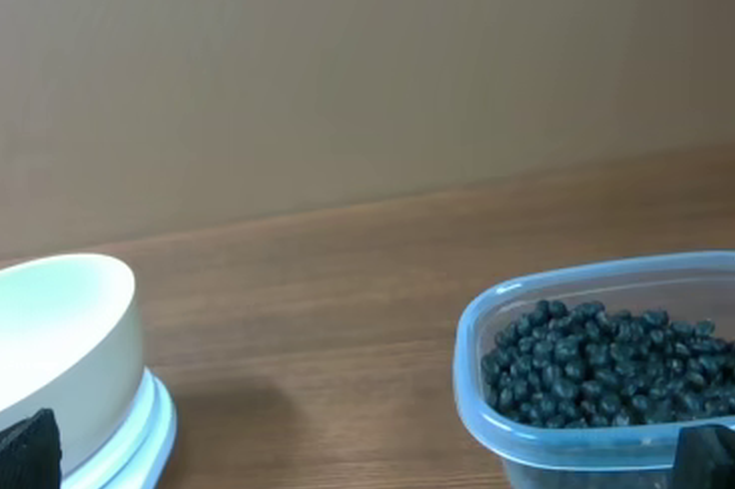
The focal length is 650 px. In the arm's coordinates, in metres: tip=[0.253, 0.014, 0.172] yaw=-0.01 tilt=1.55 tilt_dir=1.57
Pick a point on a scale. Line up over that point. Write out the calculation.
Scale: pixel (109, 487)
Where the gripper would land: below the image
Gap right in the image ≈ -0.172 m
Gap up in the image ≈ 0.161 m
Image right, in the arm's axes = (cos(yaw), sin(yaw)) = (cos(-0.01), sin(-0.01)) = (1.000, -0.010)
Image up, in the arm's axes = (-sin(yaw), cos(yaw)) = (0.010, 1.000)
Move = gap right · image right + gap up · image up = -0.172 · (1.000, -0.010) + 0.161 · (0.010, 1.000) = (-0.170, 0.163) m
Target = tip + move = (0.253, 0.014) + (-0.170, 0.163) = (0.083, 0.177) m
Distance to move = √((-0.170)² + 0.163²) = 0.236 m
Lined up before the move (within 0.02 m)? 0.236 ≥ 0.02, so no
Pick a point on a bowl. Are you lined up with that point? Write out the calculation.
Bowl: pixel (19, 345)
Where the gripper would land: below the image
Gap right in the image ≈ -0.258 m
Gap up in the image ≈ 0.256 m
Image right, in the arm's axes = (cos(yaw), sin(yaw)) = (cos(-0.01), sin(-0.01)) = (1.000, -0.010)
Image up, in the arm's axes = (-sin(yaw), cos(yaw)) = (0.010, 1.000)
Move = gap right · image right + gap up · image up = -0.258 · (1.000, -0.010) + 0.256 · (0.010, 1.000) = (-0.255, 0.259) m
Target = tip + move = (0.253, 0.014) + (-0.255, 0.259) = (-0.002, 0.273) m
Distance to move = √((-0.255)² + 0.259²) = 0.363 m
Lined up (within 0.02 m)? 0.363 ≥ 0.02, so no
